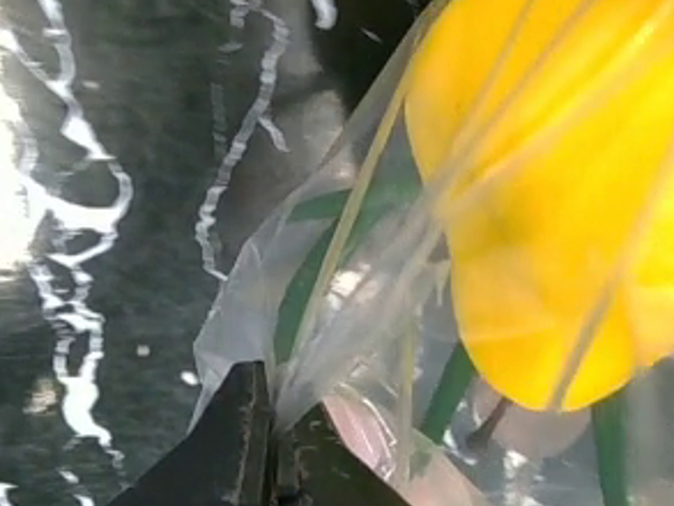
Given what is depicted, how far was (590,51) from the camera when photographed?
5.32 inches

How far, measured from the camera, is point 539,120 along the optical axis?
0.453 ft

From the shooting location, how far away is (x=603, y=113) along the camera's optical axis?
137 millimetres

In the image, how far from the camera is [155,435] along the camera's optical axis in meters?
0.251

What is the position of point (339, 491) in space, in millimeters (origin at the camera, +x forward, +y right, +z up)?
(92, 0, -25)

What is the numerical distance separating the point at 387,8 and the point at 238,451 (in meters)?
0.145

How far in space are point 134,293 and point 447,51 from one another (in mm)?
125

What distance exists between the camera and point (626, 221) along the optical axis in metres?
0.140

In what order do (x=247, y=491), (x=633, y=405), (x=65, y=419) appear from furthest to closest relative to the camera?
(x=633, y=405)
(x=65, y=419)
(x=247, y=491)

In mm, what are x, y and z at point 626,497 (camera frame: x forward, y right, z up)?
(282, 90, -77)

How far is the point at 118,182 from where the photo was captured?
0.736 feet

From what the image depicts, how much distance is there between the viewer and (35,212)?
0.733 feet

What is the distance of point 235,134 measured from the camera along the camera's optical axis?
22.5cm

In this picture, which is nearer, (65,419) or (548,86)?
(548,86)

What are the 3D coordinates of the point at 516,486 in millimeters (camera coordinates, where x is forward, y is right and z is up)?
(271, 54, -70)

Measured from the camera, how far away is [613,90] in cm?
13.6

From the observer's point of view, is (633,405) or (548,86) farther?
(633,405)

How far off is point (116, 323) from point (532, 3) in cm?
14.6

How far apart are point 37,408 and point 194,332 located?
4.9 cm

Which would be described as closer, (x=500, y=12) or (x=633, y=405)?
(x=500, y=12)

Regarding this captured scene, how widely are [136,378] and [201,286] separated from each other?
0.033 metres

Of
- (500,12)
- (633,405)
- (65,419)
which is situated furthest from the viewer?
(633,405)

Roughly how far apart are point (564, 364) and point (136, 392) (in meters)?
0.133
